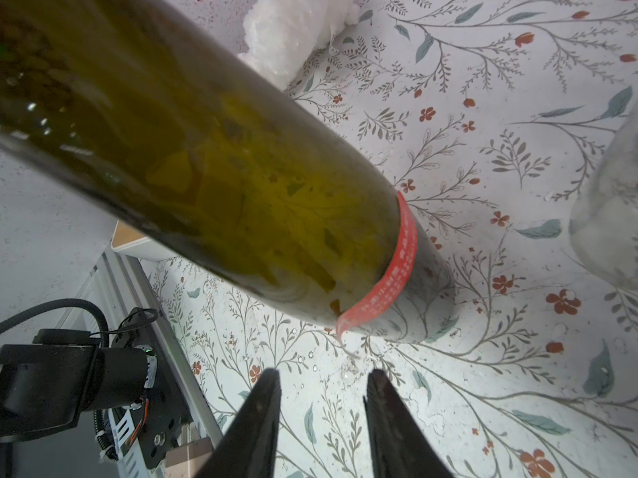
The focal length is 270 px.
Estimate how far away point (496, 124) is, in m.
0.249
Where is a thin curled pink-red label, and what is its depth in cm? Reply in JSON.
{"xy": [375, 303], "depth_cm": 11.6}
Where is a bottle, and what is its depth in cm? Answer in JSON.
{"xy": [145, 99], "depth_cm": 6.0}
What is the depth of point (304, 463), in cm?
23.4
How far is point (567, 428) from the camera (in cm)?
16.6
